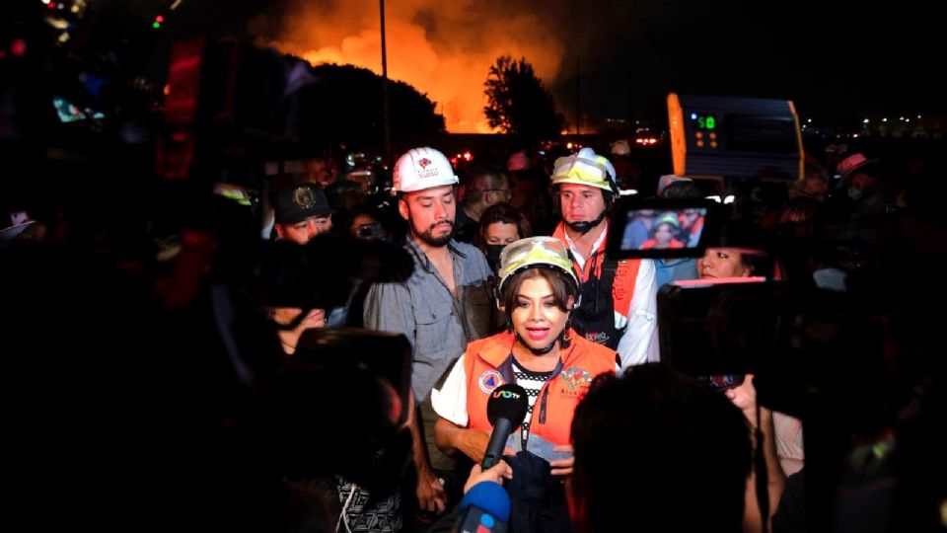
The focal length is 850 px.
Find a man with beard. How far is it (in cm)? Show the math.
Location: (432, 307)
Edges: (426, 147), (435, 511)
Size in the image = √((435 − 426)² + (511 − 147)²) = 364 px
Real size ≈ 111.1 cm
Depth = focal length × real size / size in the image = 850 × 111.1 / 364 = 259.4 cm
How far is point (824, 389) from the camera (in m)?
1.224
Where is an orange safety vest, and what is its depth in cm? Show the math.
Location: (552, 393)
Edges: (468, 383), (614, 371)
Size in the image = √((614 − 468)² + (383 − 371)²) = 146 px
Real size ≈ 37.6 cm
Depth = focal length × real size / size in the image = 850 × 37.6 / 146 = 218.9 cm
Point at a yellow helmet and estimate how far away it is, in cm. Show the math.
Location: (535, 258)
Edges: (500, 260), (568, 256)
Size in the image = √((568 − 500)² + (260 − 256)²) = 68 px
Real size ≈ 18.6 cm
Depth = focal length × real size / size in the image = 850 × 18.6 / 68 = 232.5 cm
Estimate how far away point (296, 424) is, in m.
1.226
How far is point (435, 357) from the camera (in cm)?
248.5
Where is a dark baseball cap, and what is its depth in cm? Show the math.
Location: (301, 203)
Edges: (274, 207), (326, 199)
Size in the image = √((326 − 274)² + (207 − 199)²) = 53 px
Real size ≈ 18.8 cm
Depth = focal length × real size / size in the image = 850 × 18.8 / 53 = 301.5 cm
